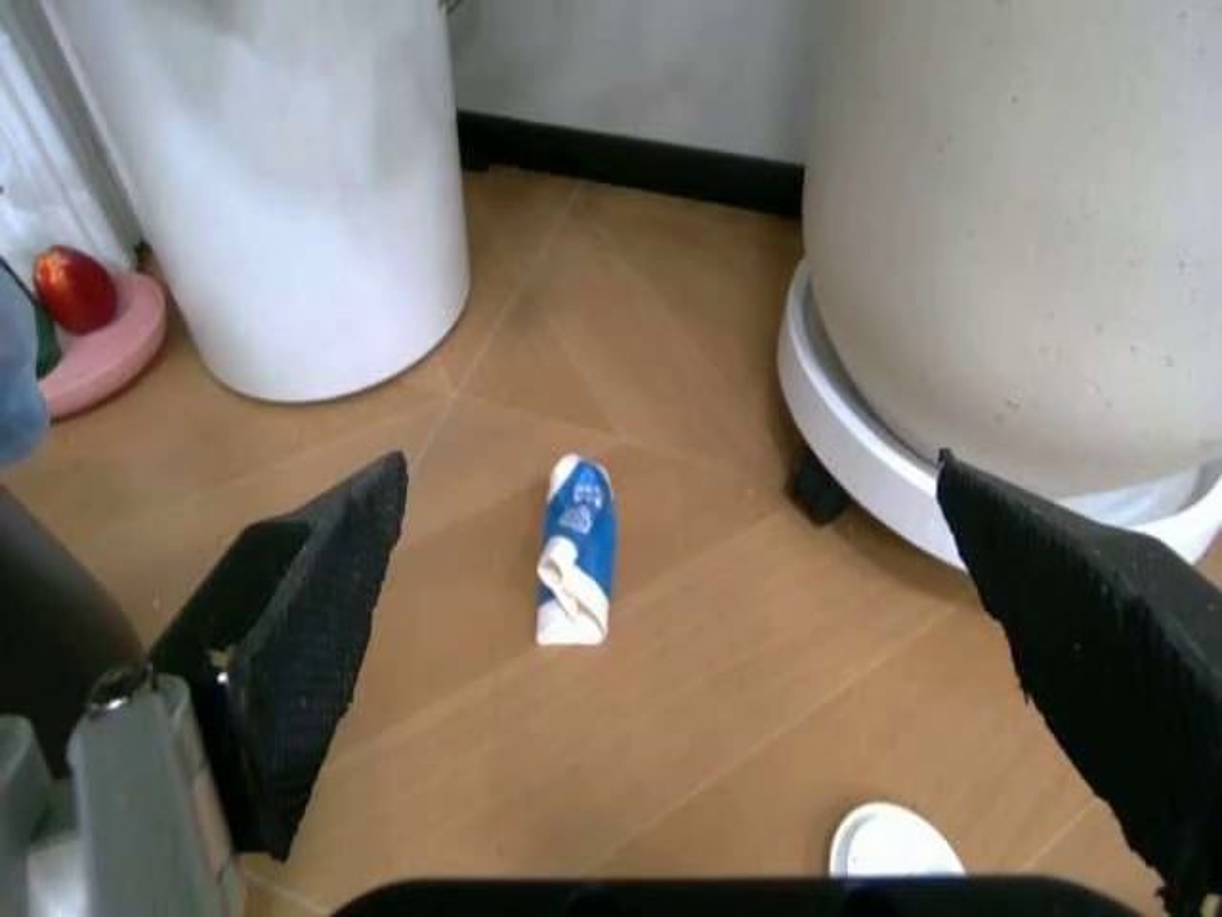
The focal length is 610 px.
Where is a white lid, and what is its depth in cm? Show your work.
Location: (894, 845)
Edge pixels: (831, 839), (946, 839)
Size in pixels = 946 - 831 = 115 px
Actual size ~ 8.1 cm
Depth = focal length * actual size / size in pixels = 610 * 8.1 / 115 = 43.0 cm
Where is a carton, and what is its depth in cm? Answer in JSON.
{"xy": [573, 572], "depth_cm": 50.8}
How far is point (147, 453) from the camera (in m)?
0.662
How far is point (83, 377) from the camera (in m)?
0.710
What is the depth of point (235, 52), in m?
0.505
